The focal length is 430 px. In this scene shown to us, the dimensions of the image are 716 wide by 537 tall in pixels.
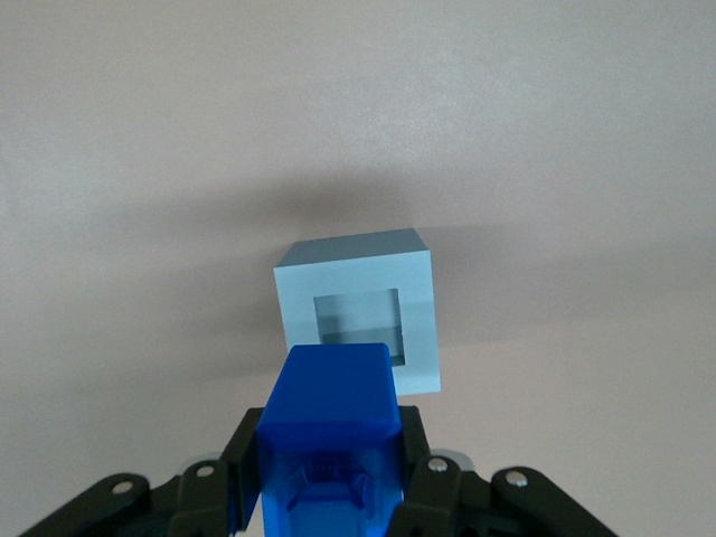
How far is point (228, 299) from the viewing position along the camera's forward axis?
0.334 meters

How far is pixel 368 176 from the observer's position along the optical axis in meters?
0.310

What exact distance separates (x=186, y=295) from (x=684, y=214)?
14.96 inches

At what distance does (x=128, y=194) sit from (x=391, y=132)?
0.196 meters

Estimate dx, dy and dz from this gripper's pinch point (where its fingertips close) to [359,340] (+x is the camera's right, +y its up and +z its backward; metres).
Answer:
(0.008, 0.009, -0.116)

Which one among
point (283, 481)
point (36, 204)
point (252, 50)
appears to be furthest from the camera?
point (36, 204)

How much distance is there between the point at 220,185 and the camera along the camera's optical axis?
0.312 m

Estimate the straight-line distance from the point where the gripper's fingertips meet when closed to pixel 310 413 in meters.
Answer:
0.019

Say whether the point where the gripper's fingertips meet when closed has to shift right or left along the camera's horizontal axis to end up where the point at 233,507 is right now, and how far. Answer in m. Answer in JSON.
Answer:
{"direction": "left", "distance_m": 0.023}

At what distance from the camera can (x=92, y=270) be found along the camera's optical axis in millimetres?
329

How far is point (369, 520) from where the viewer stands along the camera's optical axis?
12.8 cm

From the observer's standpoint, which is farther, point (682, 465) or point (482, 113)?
point (682, 465)

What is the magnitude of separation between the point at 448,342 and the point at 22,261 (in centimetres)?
33.5

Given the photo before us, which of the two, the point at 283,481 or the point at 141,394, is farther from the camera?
the point at 141,394

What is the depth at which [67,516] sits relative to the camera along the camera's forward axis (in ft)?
0.300

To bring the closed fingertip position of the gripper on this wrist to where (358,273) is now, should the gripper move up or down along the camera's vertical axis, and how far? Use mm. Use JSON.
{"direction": "up", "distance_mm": 51}

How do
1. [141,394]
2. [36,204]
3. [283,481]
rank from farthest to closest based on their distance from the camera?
[141,394]
[36,204]
[283,481]

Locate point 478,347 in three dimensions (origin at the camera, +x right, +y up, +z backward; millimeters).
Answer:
(92, -62, -343)

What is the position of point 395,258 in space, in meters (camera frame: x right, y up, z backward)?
(0.018, 0.006, -0.245)

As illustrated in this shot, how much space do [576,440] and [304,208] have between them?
29.9 cm

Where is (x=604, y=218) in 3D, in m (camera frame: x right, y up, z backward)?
(0.179, 0.037, -0.317)

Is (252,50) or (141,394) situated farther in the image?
(141,394)

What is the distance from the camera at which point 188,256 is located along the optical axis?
32.6 cm

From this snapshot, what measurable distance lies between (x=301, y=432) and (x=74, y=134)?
0.958ft

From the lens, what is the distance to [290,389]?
0.155 metres

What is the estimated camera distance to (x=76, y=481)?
379 millimetres

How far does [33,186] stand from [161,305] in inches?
4.93
